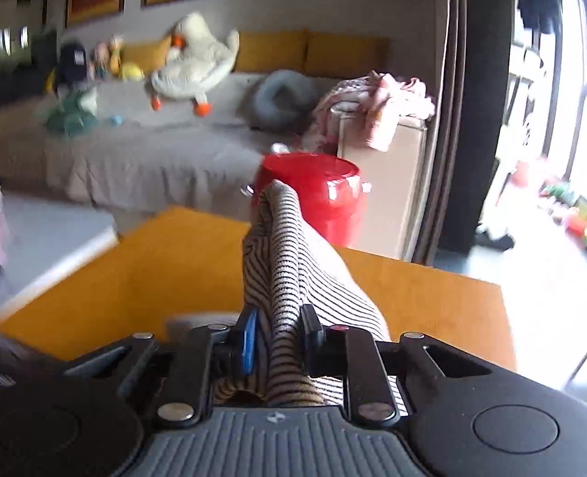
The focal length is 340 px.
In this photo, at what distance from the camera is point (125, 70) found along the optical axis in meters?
1.735

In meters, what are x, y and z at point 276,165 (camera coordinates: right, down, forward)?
(-0.036, -0.159, 0.729)

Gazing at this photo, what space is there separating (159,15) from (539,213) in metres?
3.107

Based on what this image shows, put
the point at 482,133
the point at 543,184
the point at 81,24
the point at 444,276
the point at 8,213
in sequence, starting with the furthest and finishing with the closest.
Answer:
1. the point at 543,184
2. the point at 81,24
3. the point at 482,133
4. the point at 8,213
5. the point at 444,276

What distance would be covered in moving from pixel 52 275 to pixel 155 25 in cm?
187.6

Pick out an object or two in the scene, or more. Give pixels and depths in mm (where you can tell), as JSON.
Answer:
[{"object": "table", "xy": [432, 297], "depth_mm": 384}, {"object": "grey sofa", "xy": [112, 150], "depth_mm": 1244}, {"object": "shiny red bucket", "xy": [318, 191], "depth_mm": 677}, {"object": "striped garment", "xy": [286, 251]}]

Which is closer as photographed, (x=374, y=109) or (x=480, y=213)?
(x=374, y=109)

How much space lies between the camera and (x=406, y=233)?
102.0cm

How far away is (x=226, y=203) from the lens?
109.3cm

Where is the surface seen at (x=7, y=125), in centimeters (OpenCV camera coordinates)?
(-186.8, -73.4, 154.6)

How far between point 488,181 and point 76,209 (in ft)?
5.113

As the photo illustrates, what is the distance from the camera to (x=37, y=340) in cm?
26.4

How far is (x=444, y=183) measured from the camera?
108.7 centimetres

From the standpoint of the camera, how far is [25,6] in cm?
166.6

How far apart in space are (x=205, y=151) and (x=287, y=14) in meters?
0.973

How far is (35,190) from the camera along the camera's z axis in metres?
1.420

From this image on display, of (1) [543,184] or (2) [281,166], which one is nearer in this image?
(2) [281,166]

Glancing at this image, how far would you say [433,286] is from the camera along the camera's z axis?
0.405 metres
